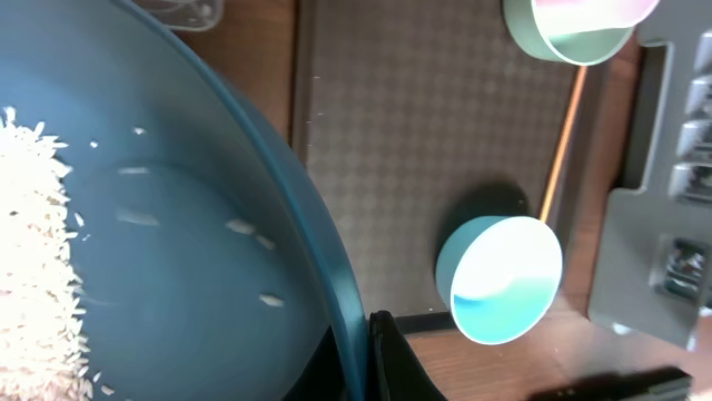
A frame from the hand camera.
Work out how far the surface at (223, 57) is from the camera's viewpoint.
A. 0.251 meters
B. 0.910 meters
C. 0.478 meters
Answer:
A
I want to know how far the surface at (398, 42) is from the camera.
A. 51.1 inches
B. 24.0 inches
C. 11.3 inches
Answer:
C
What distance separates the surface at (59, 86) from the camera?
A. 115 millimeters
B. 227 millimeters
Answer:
A
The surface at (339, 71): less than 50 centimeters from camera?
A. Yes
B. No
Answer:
A
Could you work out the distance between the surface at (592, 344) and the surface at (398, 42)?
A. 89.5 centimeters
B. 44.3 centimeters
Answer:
B
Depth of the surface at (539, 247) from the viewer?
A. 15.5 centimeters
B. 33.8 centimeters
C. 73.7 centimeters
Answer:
B
